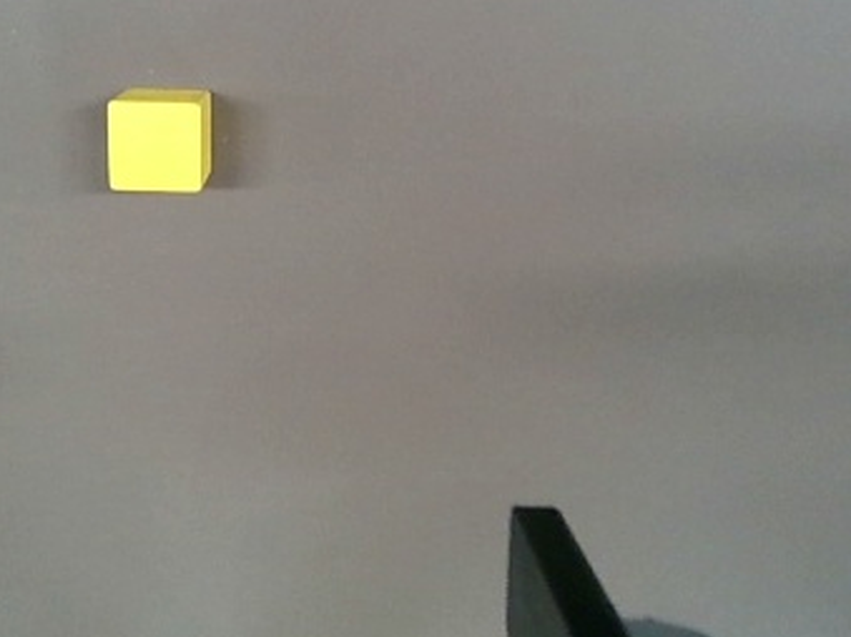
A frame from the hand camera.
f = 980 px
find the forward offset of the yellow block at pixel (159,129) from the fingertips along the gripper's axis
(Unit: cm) Approx. 35.7 cm.
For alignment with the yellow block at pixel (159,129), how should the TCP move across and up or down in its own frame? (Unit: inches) The gripper should go 2.3 in to the left and 1.7 in up.
